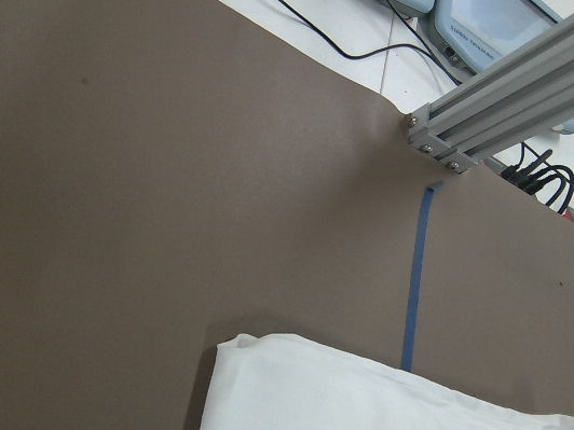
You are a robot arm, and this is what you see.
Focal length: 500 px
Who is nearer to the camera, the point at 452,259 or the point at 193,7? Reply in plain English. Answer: Looking at the point at 452,259 and the point at 193,7, the camera sits closer to the point at 193,7.
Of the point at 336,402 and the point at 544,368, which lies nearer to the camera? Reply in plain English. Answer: Of the point at 336,402 and the point at 544,368, the one in front from the camera's view is the point at 336,402.
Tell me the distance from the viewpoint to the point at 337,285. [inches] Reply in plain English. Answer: The point at 337,285 sits 14.1 inches from the camera.
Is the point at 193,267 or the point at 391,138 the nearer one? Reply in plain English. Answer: In the comparison between the point at 193,267 and the point at 391,138, the closer to the camera is the point at 193,267.
